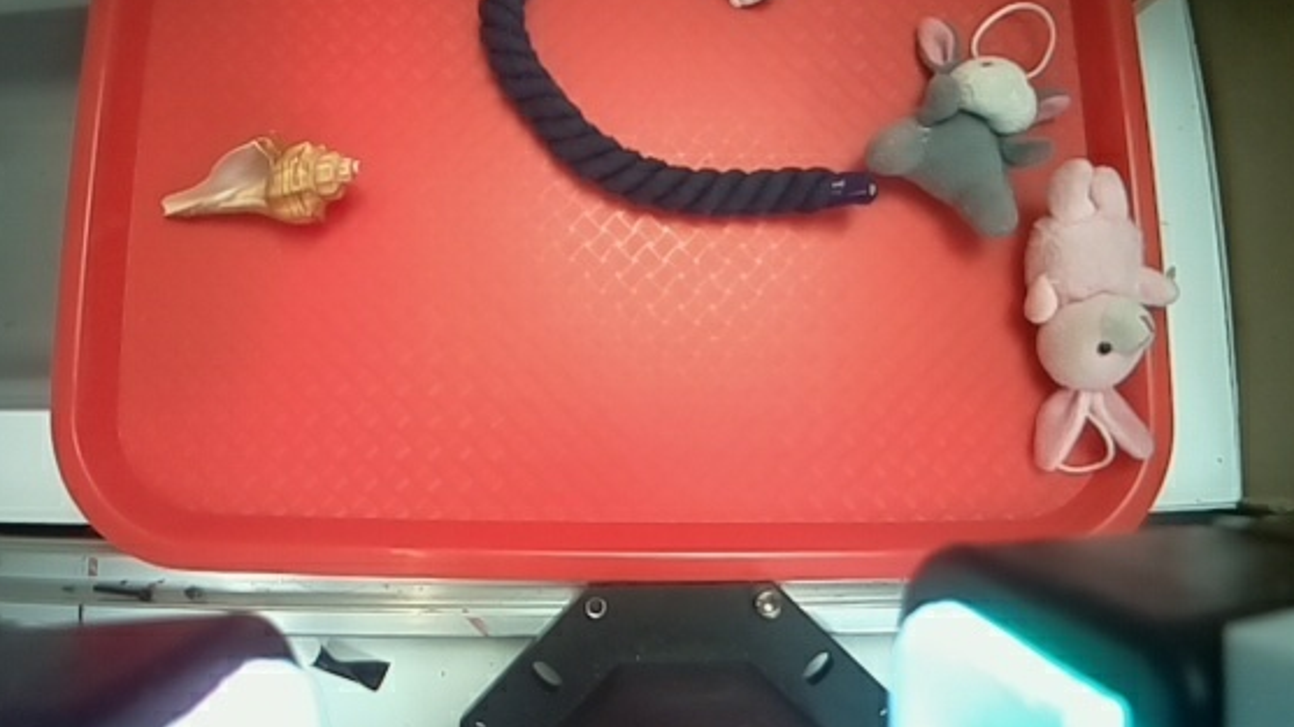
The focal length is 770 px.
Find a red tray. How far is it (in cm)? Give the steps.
Pixel: (147, 481)
Opposite edges: (70, 189), (1151, 189)
Size in pixels = 1151 - 70 = 1081 px
Actual size ≈ 42.0 cm
Distance from the camera = focal length · actual size / size in pixels = 770 · 42.0 / 1081 = 29.9 cm
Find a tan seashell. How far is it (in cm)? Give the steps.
Pixel: (268, 184)
Opposite edges: (257, 215), (261, 138)
Size in pixels = √((261 - 257)² + (215 - 138)²) = 77 px
Actual size ≈ 2.9 cm
Distance from the camera = focal length · actual size / size in pixels = 770 · 2.9 / 77 = 29.0 cm
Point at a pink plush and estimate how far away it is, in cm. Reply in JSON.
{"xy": [1086, 328], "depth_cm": 27.3}
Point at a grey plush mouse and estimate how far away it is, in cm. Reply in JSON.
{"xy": [958, 140], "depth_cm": 27.3}
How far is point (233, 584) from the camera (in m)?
0.286
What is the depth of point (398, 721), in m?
0.285
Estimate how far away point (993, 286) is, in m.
0.297
